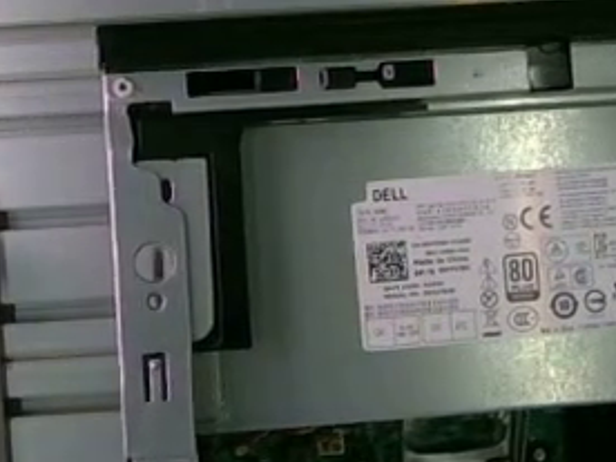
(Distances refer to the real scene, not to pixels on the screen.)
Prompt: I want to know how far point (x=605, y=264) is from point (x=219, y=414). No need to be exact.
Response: 4 inches or so.

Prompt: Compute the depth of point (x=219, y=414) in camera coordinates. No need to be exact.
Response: I'd estimate 9 inches.

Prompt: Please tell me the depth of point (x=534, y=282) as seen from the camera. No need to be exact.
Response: Point (x=534, y=282) sits about 9 inches away.

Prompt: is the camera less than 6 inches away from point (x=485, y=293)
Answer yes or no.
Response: no

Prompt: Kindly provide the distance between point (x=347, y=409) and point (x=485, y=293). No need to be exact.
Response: ~2 inches

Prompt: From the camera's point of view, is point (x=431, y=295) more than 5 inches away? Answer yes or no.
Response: yes

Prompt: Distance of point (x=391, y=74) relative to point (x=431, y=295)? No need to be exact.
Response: Roughly 2 inches.

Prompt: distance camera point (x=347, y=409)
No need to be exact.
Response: Estimated at 9 inches.

